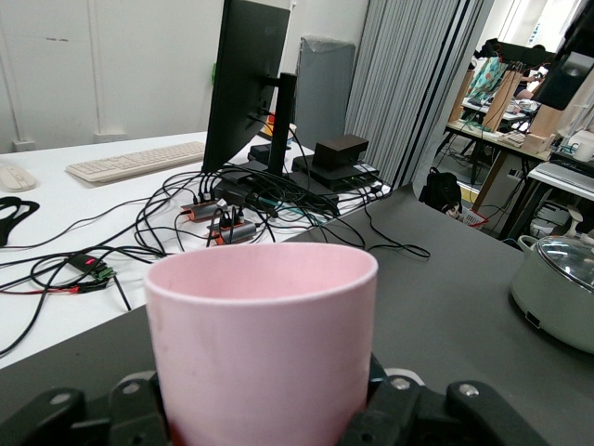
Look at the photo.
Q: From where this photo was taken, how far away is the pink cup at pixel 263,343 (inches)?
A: 3.2in
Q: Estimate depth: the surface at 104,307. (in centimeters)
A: 58.0cm
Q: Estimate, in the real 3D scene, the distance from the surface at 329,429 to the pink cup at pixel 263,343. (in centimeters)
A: 3.5cm
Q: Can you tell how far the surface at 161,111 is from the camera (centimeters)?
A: 236.2cm
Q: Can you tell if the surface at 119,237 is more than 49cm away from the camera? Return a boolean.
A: true
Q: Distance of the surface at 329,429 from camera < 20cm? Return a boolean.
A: true
